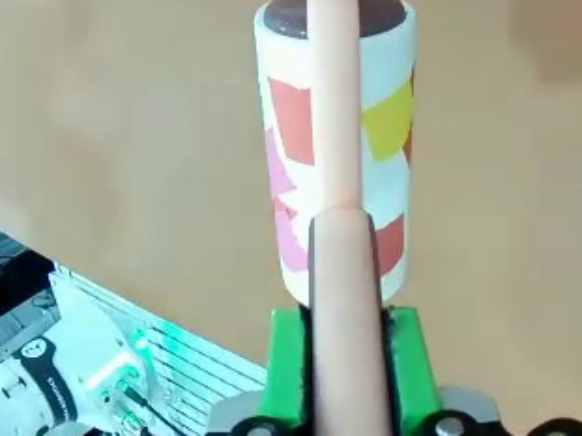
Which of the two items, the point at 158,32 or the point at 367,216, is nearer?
the point at 367,216

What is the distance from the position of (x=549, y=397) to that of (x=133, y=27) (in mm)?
387

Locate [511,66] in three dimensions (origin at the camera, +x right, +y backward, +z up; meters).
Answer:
(0.105, -0.308, 0.073)

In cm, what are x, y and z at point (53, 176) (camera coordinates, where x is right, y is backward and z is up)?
(-24.7, -67.5, 4.1)

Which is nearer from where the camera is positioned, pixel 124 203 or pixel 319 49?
pixel 319 49

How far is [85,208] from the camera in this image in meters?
0.656

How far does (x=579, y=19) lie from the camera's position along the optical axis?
27.6 centimetres

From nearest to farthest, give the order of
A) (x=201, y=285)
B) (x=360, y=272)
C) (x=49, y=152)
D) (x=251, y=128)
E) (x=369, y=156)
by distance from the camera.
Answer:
1. (x=360, y=272)
2. (x=369, y=156)
3. (x=251, y=128)
4. (x=201, y=285)
5. (x=49, y=152)

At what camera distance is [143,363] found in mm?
901

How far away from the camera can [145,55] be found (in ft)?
1.612

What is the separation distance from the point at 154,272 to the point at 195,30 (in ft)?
0.824

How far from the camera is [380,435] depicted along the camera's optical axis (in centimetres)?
12.0

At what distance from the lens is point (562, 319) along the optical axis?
34.9cm

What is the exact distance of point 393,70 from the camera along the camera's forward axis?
18.0 centimetres

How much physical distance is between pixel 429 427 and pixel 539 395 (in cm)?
30.5

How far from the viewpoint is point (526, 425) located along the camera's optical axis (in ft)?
1.310

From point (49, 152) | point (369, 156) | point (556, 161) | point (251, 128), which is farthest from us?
point (49, 152)

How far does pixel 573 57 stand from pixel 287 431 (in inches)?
9.46

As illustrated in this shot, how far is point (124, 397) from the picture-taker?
0.901 metres

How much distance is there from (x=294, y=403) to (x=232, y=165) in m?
0.362

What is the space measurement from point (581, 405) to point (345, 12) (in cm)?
30.0

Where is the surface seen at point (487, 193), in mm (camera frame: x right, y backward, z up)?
(104, -349, 13)

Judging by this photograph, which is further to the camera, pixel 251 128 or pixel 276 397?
pixel 251 128
